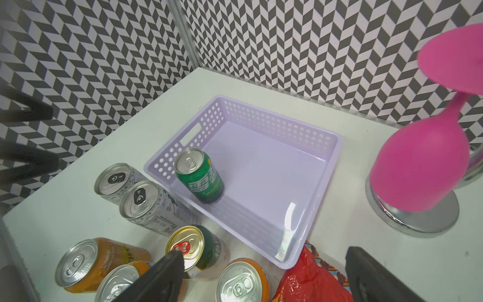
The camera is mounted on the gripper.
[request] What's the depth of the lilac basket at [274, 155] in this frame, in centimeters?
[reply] 41 centimeters
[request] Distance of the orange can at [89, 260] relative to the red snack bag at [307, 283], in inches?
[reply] 12 inches
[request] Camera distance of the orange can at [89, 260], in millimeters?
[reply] 225 millimeters
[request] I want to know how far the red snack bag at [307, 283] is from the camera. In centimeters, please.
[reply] 24 centimeters
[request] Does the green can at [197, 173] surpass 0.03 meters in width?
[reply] yes
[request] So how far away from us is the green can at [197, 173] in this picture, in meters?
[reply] 0.29 meters
